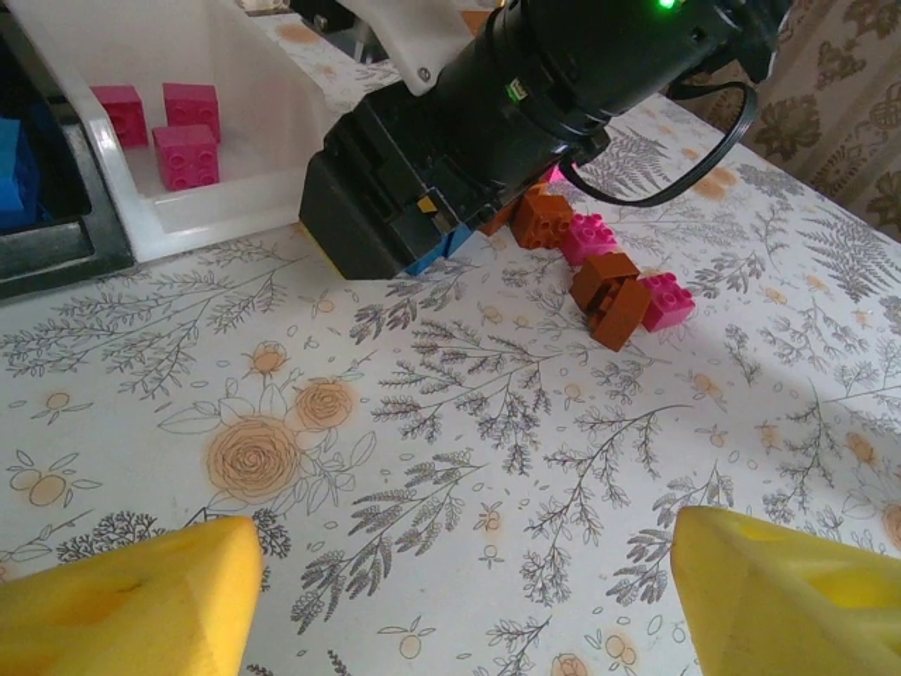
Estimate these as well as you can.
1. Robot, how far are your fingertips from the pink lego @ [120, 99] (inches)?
14.2 inches.
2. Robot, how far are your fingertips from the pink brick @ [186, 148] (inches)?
12.3 inches.
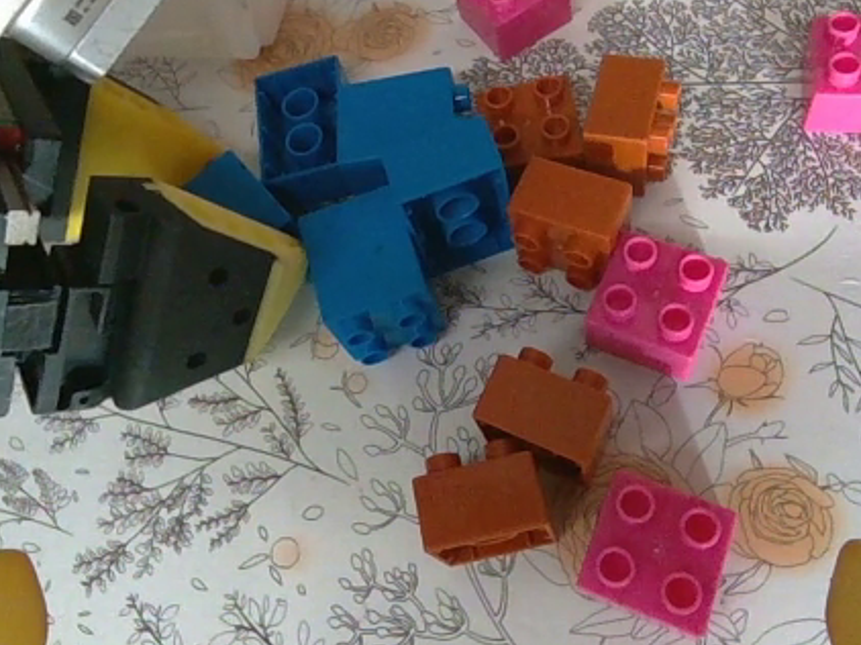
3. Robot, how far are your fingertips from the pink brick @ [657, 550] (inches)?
4.7 inches.
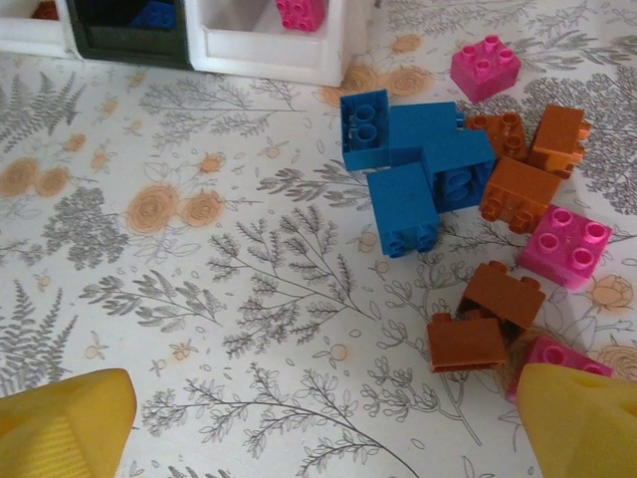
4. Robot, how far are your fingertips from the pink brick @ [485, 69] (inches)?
9.1 inches.
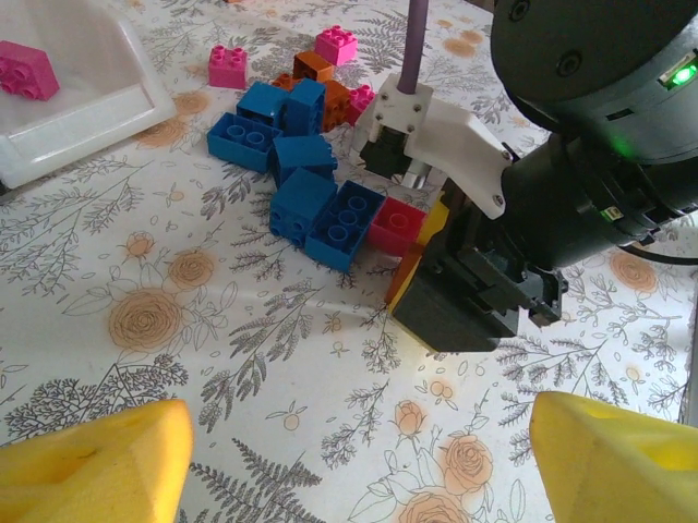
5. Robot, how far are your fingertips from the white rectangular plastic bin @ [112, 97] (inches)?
11.5 inches.
